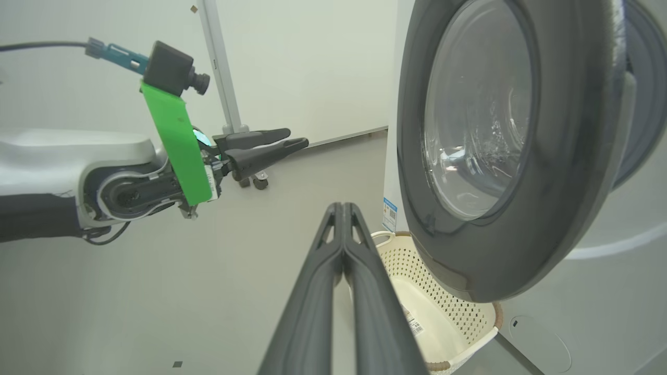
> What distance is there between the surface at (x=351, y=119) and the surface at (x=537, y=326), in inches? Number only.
43.8
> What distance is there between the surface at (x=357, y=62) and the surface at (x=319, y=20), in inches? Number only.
9.5
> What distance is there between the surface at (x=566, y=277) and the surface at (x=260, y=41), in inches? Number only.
47.3
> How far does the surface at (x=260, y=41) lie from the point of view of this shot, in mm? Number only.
1018
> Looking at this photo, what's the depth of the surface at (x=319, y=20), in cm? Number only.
105.2
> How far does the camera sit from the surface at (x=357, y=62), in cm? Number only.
118.4
